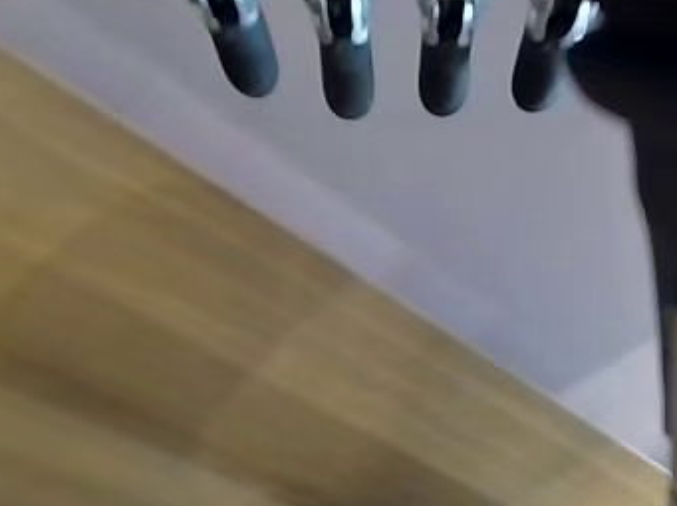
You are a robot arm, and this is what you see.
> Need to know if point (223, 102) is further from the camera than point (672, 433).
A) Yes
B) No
A) Yes
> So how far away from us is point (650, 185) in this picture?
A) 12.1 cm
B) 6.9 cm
B) 6.9 cm
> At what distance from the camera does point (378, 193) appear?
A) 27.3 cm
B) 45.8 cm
B) 45.8 cm
